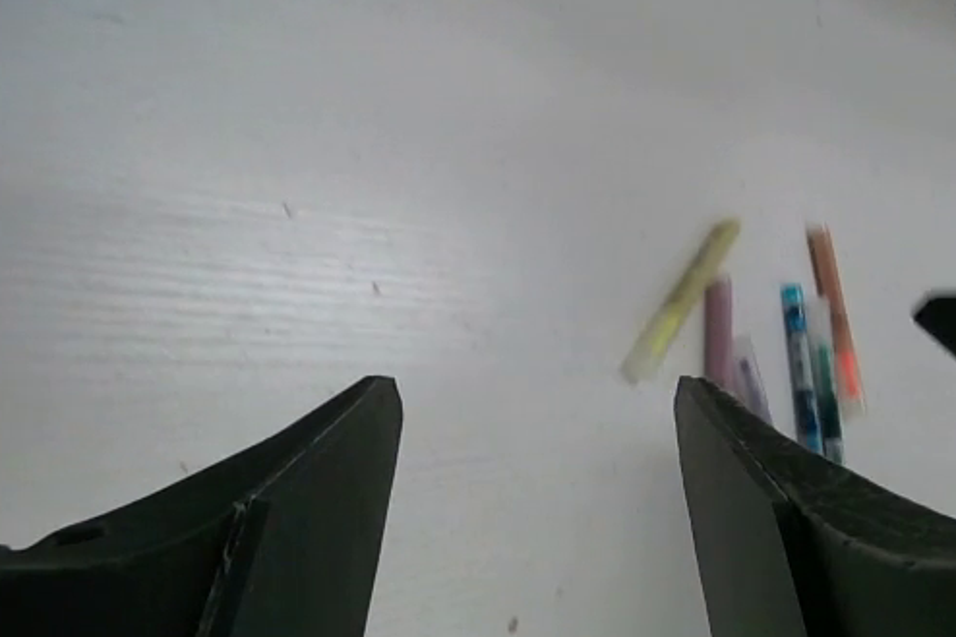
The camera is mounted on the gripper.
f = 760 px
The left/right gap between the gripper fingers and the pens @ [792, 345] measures 0.134 m right.
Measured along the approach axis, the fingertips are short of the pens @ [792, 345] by 0.169 m.
